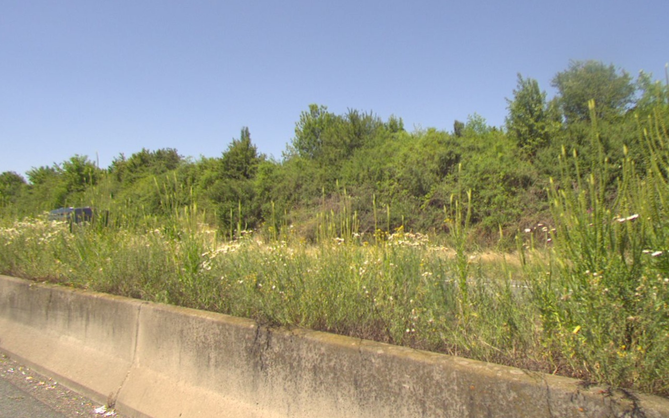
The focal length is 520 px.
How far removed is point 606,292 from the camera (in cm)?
1521

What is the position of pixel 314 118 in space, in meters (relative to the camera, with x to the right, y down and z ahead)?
(-2.12, -9.61, 57.43)

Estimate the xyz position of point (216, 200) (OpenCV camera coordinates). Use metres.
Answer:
(-8.98, -0.64, 40.51)

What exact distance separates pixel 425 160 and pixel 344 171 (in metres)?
6.36

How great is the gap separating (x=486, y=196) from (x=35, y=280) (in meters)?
23.7

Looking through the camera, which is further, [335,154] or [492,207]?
[335,154]

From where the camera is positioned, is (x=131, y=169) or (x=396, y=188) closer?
(x=396, y=188)

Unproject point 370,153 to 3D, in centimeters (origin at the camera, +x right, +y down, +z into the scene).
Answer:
(257, -383, 3684)

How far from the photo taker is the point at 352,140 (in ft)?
129

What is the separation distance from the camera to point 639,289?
16.5m

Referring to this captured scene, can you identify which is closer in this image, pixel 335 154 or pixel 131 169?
pixel 335 154

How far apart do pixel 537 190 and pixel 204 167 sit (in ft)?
112

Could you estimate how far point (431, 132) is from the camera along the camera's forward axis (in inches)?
1383

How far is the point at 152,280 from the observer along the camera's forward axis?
504cm

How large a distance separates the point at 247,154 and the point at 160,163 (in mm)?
12238

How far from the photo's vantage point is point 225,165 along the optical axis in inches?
1812

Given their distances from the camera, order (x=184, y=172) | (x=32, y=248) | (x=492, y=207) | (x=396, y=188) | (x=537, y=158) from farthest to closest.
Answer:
(x=184, y=172) → (x=396, y=188) → (x=537, y=158) → (x=492, y=207) → (x=32, y=248)

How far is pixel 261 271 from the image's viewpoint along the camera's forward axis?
184 inches

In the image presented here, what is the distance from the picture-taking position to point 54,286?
5.66m

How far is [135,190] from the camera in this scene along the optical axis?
57.0 meters

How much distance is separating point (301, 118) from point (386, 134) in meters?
21.2

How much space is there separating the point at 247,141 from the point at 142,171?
1614 cm

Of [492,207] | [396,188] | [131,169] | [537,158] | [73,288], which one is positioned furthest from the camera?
[131,169]
